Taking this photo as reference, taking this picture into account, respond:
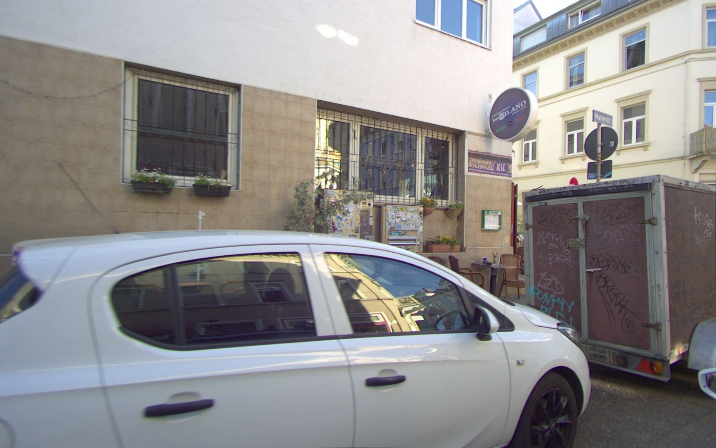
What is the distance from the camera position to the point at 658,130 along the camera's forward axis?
1732 centimetres

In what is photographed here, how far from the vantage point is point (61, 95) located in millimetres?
4311

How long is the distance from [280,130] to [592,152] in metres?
5.68

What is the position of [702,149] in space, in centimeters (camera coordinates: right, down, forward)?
(1428, -310, 1536)

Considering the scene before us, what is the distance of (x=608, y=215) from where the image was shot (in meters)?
3.53

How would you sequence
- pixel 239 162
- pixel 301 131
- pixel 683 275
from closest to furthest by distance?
pixel 683 275 < pixel 239 162 < pixel 301 131

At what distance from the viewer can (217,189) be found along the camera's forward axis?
4984 millimetres

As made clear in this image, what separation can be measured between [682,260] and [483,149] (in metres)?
4.72

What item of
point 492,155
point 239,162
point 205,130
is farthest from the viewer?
point 205,130

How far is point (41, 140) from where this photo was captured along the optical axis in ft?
13.7

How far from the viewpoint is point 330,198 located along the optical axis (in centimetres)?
585

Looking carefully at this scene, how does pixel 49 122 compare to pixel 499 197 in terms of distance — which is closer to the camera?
pixel 49 122

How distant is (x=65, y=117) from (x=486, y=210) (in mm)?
7117

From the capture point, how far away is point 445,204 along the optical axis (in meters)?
7.57

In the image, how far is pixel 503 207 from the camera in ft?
26.7

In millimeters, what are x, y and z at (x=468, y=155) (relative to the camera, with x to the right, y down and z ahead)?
(2217, -1402, 7567)

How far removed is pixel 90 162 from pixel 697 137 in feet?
68.6

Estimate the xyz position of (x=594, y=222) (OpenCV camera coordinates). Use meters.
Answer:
(2.31, -0.04, 3.62)

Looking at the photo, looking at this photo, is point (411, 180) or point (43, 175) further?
point (411, 180)

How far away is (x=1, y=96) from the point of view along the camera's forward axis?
4.00 metres

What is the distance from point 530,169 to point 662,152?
267 inches

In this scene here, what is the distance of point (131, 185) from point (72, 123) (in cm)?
91
